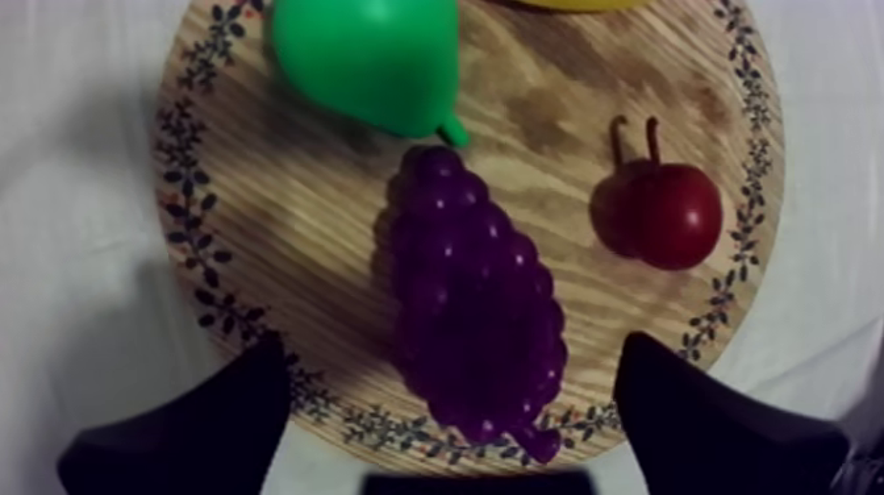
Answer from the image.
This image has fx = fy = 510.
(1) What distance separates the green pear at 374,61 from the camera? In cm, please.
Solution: 16.1
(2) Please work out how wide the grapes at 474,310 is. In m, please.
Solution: 0.061
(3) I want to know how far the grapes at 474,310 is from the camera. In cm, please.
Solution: 18.4
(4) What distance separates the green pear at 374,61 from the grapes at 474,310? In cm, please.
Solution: 9.4
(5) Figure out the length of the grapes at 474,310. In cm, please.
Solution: 10.7
